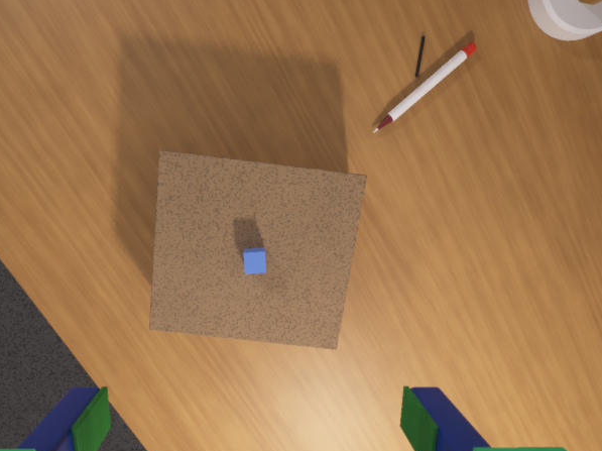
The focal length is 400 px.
Tell me the along-axis distance from the gripper's tips to the pen.
a. 15.6 cm b. 28.3 cm c. 51.3 cm
b
Which way and how far, on each of its three axes, should the hand travel to reach the cube @ x=254, y=260?
Left by 0.2 cm, up by 0.4 cm, forward by 20.9 cm.
am I lined up on the box @ x=247, y=217 to within 2 cm
a. No b. Yes
a
Robot: what's my move to the driver bit in my own frame, on all axes?
a. right by 15.1 cm, down by 17.9 cm, forward by 28.9 cm b. right by 15.1 cm, up by 17.9 cm, forward by 28.9 cm c. left by 15.1 cm, down by 17.9 cm, forward by 28.9 cm d. left by 15.1 cm, up by 17.9 cm, forward by 28.9 cm
b
how far left or right do the fingers have to go to be in line with the pen
a. left by 15.8 cm b. right by 15.8 cm
b
Determine if the end effector, advanced 51 cm along its pointing direction, would still be short of the box @ x=247, y=217.
a. No b. Yes
a
In the left-right direction, how far is the point at x=483, y=57 from the fingers?
a. right by 21.1 cm b. left by 21.1 cm
a
